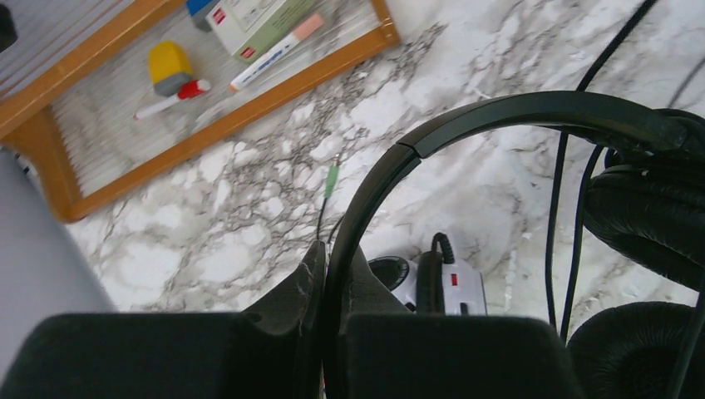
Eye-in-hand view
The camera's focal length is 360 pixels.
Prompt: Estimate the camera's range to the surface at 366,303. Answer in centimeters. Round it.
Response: 8cm

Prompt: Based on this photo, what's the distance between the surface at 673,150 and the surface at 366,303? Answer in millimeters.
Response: 99mm

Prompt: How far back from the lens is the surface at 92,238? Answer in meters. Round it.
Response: 0.50m

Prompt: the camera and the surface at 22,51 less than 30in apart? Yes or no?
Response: yes

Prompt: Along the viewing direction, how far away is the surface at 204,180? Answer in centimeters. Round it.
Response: 44cm

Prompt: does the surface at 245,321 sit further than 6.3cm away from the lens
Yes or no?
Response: no

